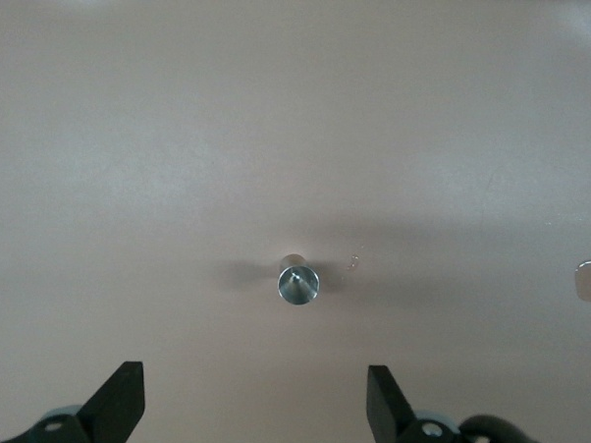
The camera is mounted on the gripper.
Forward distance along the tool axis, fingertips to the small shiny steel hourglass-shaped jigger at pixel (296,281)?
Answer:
I'd say 28.5 centimetres.
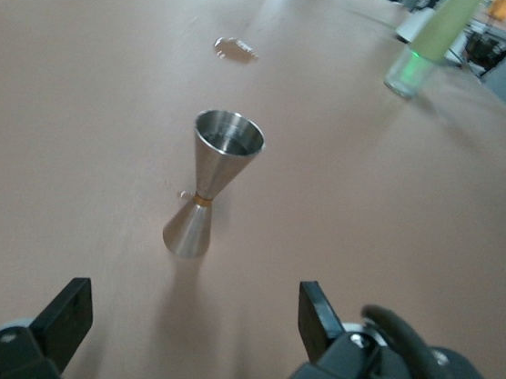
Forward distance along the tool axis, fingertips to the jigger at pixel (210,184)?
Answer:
I'd say 4.8 centimetres.
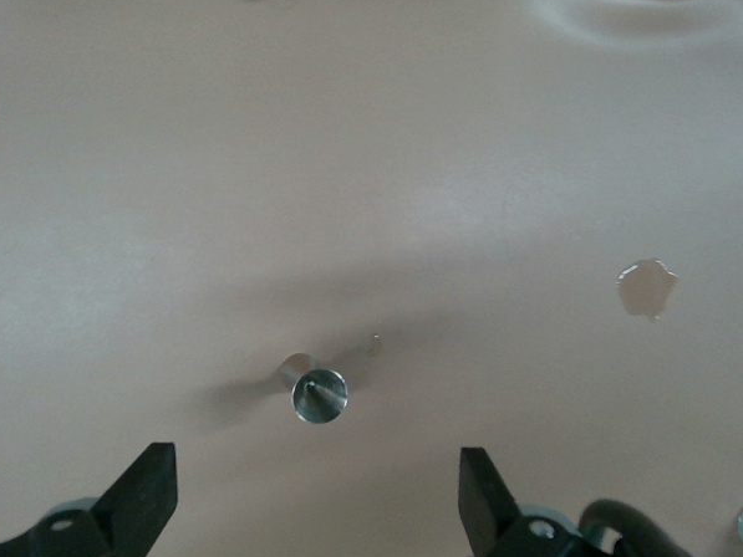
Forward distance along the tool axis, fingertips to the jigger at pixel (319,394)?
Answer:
I'd say 24.4 centimetres.
